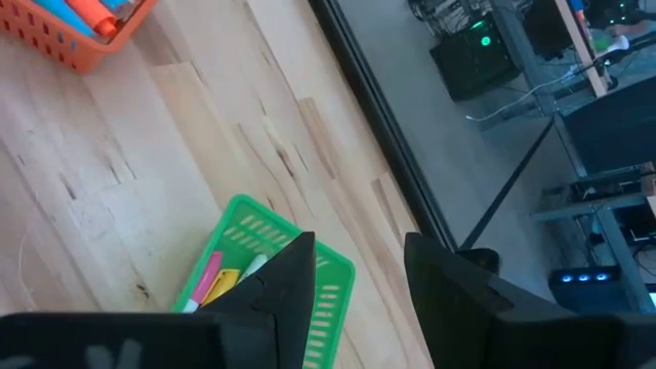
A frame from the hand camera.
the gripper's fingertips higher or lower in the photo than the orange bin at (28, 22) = lower
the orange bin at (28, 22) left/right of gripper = left
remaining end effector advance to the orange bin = 10.4 centimeters
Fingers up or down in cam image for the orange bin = up
